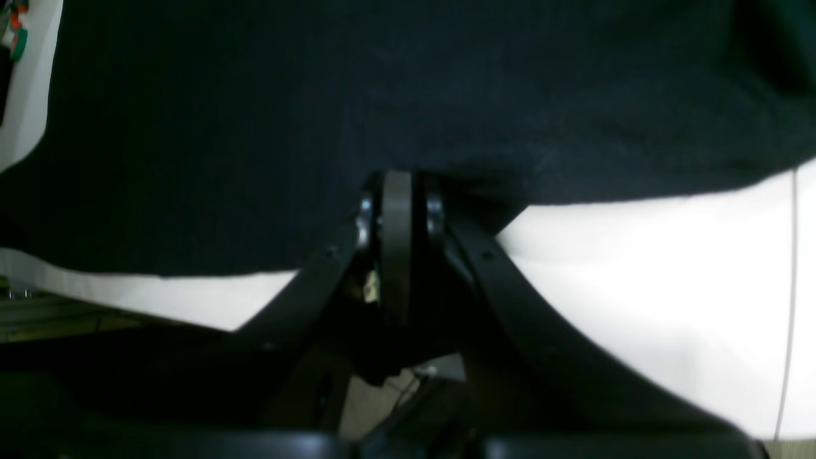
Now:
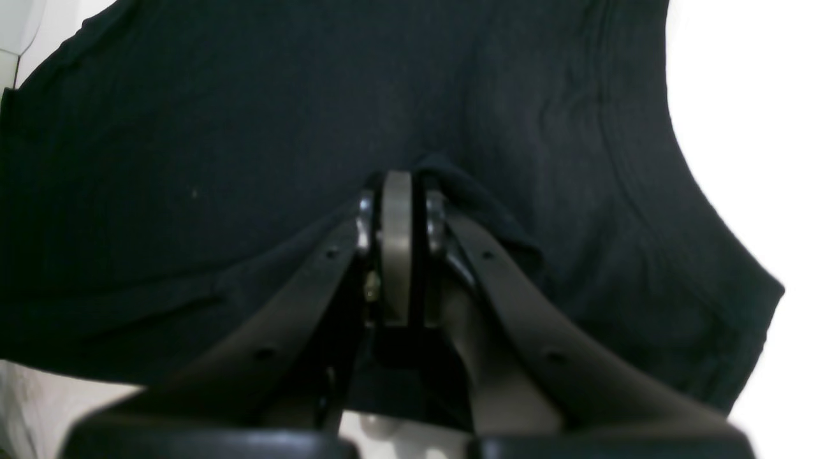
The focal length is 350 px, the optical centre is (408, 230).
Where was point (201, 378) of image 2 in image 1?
on the gripper
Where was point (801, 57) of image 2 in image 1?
out of view
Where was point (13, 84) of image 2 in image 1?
out of view
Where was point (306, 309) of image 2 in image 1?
on the gripper
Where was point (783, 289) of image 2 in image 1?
out of view
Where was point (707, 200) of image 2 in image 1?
out of view
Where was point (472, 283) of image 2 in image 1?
on the gripper
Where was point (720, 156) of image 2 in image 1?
out of view
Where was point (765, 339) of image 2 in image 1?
out of view
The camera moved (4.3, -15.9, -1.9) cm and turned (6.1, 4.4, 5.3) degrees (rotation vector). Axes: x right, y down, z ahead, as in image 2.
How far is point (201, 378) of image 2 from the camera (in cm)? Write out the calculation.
Match in image 1: it moves with the camera, so can't triangulate
Estimated depth ≈ 5.2 cm
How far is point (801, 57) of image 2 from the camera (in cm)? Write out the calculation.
Match in image 1: out of view, so can't triangulate
Estimated depth ≈ 12.7 cm
